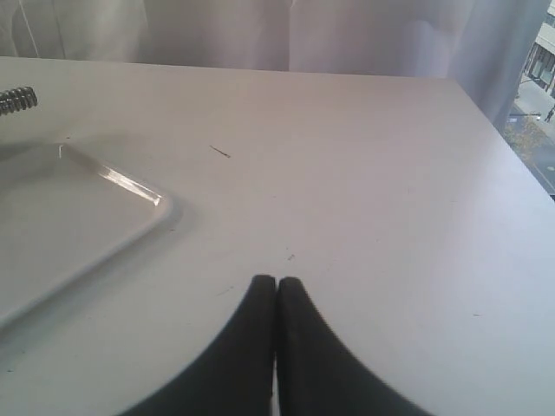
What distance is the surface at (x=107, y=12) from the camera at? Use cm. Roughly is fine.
75 centimeters
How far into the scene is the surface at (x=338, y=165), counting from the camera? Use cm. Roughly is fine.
50 centimeters
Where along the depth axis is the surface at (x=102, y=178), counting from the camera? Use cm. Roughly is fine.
48 centimeters
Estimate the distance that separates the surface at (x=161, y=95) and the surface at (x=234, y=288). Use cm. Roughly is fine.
42 centimeters
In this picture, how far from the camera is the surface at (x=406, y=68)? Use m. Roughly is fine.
0.77 meters
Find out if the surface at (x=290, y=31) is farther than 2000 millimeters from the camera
no
